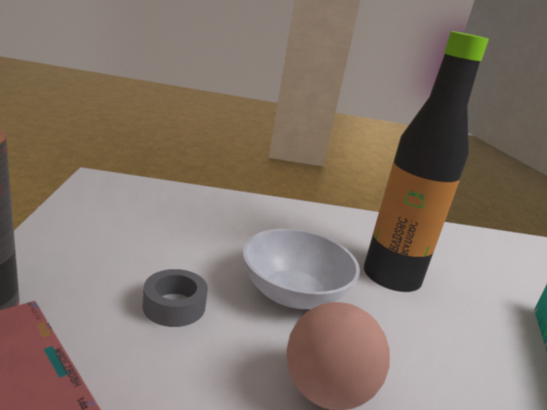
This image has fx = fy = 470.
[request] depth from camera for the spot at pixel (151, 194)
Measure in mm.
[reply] Roughly 545 millimeters
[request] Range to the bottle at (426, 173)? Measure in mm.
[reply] Roughly 395 millimeters
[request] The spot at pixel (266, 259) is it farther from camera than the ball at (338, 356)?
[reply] Yes
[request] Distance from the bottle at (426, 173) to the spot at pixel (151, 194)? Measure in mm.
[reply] Roughly 309 millimeters
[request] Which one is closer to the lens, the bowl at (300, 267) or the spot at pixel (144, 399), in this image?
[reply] The spot at pixel (144, 399)
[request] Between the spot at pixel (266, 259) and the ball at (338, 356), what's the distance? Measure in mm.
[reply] Roughly 171 millimeters
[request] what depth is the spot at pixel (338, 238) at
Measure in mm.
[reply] Roughly 522 millimeters
